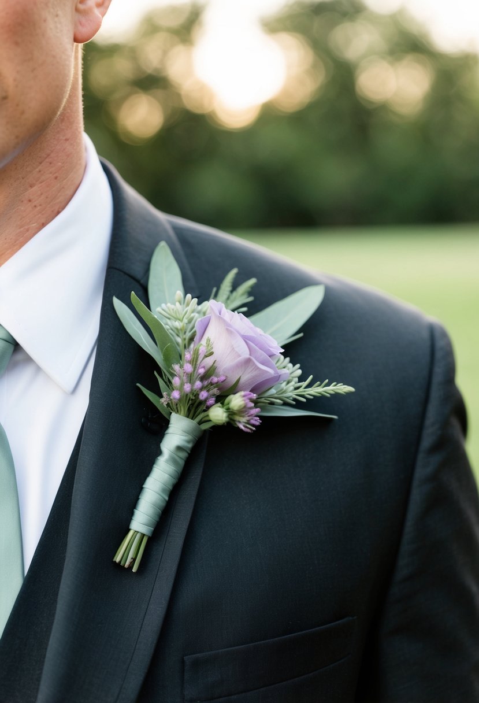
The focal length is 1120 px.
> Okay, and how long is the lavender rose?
2.1 inches.
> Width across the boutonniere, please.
5.4 inches.
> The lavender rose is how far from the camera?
24.0 inches.
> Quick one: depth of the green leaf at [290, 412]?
25.8 inches.
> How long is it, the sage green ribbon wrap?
2.7 inches.
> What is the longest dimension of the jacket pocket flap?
3.9 inches.
